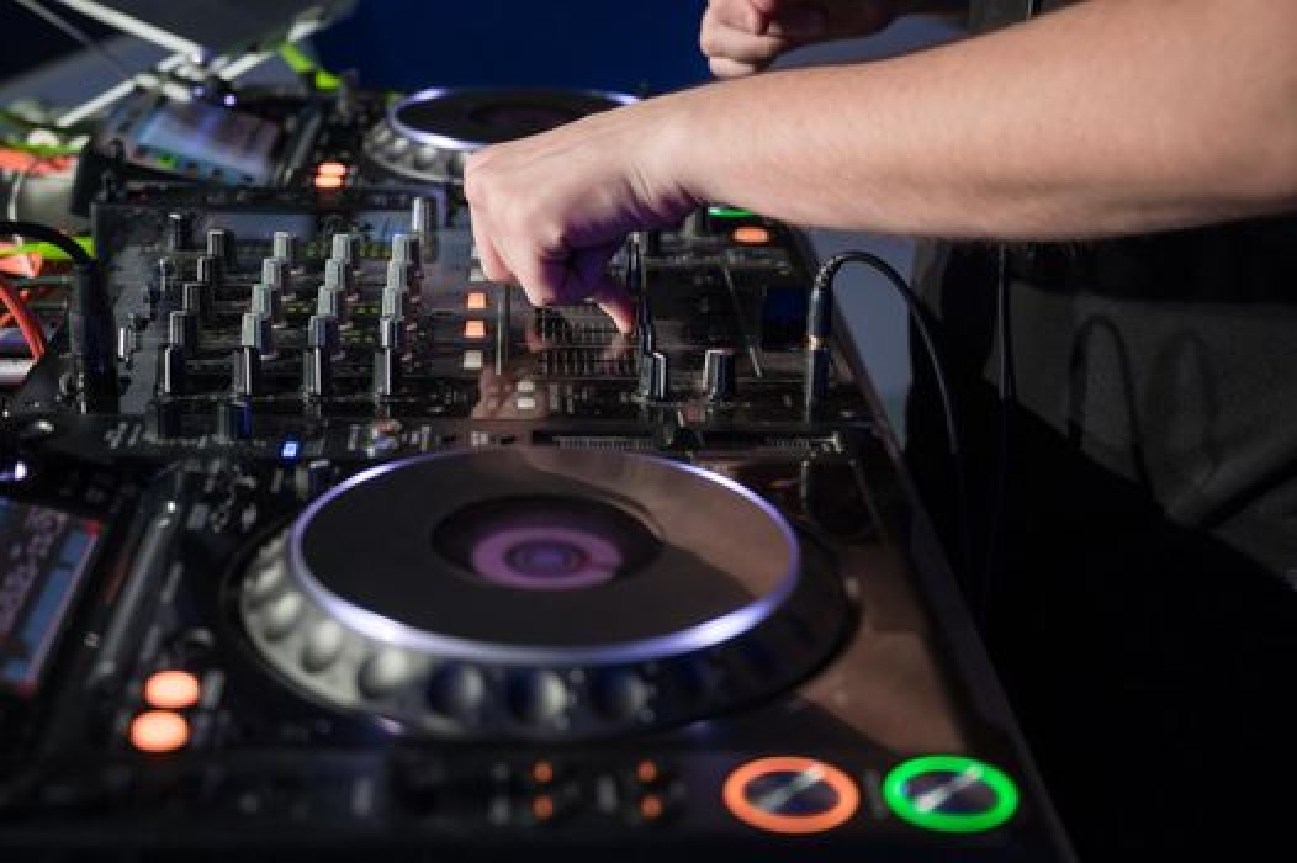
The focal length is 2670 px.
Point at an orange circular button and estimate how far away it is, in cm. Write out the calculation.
Location: (790, 795)
Edge pixels: (721, 792), (859, 800)
Span in the image = sqrt((859 - 721)^2 + (800 - 792)^2) = 138 px
Physical span ≈ 4.2 cm
Distance from the camera = focal length * physical span / span in the image = 2670 * 4.2 / 138 = 81.3 cm
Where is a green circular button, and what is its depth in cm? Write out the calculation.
Location: (950, 795)
Edge pixels: (883, 787), (1017, 802)
Span in the image = sqrt((1017 - 883)^2 + (802 - 787)^2) = 135 px
Physical span ≈ 4.1 cm
Distance from the camera = focal length * physical span / span in the image = 2670 * 4.1 / 135 = 81.1 cm
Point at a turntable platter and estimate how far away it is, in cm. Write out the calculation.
Location: (541, 593)
Edge pixels: (245, 593), (842, 597)
Span in the image = sqrt((842 - 245)^2 + (597 - 593)^2) = 597 px
Physical span ≈ 19.4 cm
Distance from the camera = focal length * physical span / span in the image = 2670 * 19.4 / 597 = 86.8 cm
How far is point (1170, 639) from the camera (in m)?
1.224
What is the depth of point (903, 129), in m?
0.926
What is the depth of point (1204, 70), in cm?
85.1
